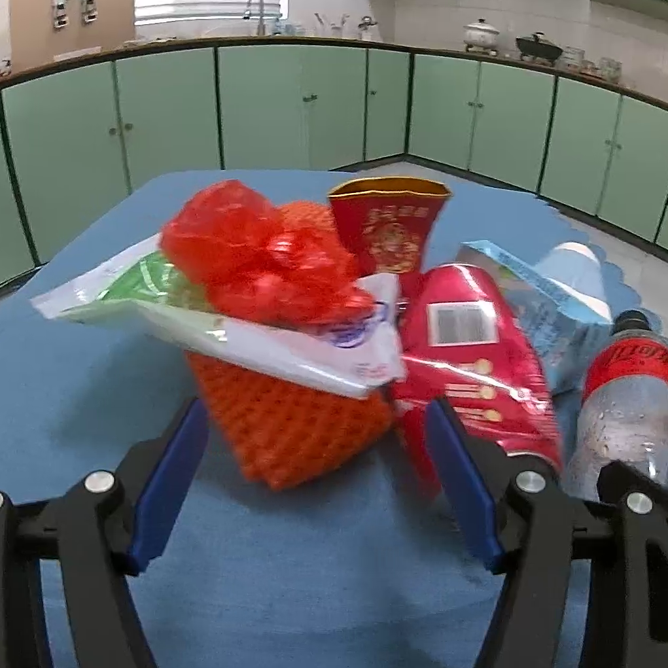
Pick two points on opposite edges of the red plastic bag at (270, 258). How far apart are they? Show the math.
True size ≈ 9.4 cm
Edges: (163, 227), (353, 283)
Size in pixels = √((353 - 163)² + (283 - 227)²) = 198 px
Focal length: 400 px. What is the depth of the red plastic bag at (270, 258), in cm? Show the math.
Distance from the camera = focal length · true size / size in pixels = 400 · 9.4 / 198 = 19.0 cm
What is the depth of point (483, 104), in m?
1.987
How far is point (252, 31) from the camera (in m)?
1.907
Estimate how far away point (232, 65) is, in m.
1.447
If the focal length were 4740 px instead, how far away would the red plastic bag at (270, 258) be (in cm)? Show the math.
Distance from the camera = focal length · true size / size in pixels = 4740 · 9.4 / 198 = 225.0 cm
